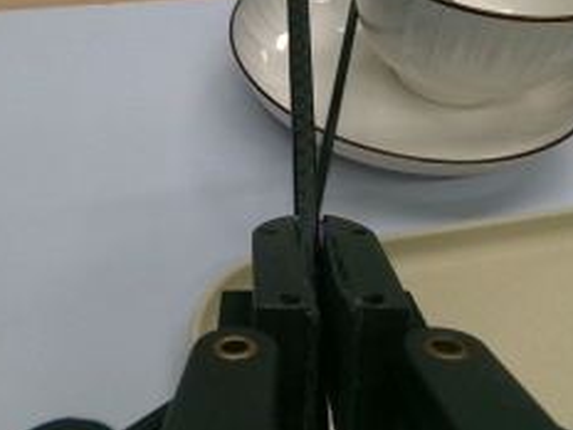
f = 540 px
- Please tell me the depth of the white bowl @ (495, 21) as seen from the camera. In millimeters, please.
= 209
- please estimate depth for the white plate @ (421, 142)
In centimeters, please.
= 25.6
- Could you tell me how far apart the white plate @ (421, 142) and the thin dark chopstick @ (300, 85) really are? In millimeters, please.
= 149
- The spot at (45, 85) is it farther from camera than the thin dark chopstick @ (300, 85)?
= yes
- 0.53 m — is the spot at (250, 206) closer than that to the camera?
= yes
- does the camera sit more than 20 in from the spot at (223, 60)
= no
